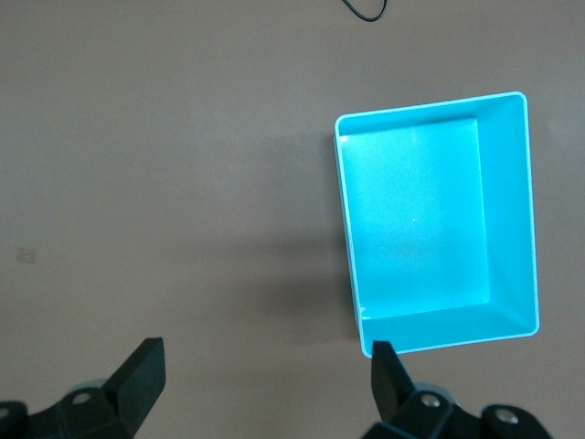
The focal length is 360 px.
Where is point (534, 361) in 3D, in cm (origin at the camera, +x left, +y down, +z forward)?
(-39.5, 23.2, 57.8)

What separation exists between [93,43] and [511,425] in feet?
2.11

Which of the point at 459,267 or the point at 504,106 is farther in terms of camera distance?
the point at 459,267

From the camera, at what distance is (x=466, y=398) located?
584 millimetres

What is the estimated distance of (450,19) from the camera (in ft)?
1.71

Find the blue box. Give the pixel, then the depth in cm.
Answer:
(507, 229), 50.0 cm

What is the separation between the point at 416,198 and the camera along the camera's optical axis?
548 millimetres

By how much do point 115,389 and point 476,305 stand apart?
57.6cm

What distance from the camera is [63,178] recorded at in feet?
1.78

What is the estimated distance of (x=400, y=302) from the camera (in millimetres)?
565

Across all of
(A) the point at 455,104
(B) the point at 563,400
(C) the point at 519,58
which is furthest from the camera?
(B) the point at 563,400

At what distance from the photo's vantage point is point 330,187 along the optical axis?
1.794 ft

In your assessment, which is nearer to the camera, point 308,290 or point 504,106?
point 504,106

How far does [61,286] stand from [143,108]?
31.3 centimetres

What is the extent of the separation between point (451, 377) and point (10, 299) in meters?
0.73

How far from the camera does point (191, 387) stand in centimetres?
58.2

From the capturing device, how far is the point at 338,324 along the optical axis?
570 millimetres

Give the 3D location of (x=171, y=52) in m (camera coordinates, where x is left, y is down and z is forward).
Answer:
(0.184, -0.252, 0.525)
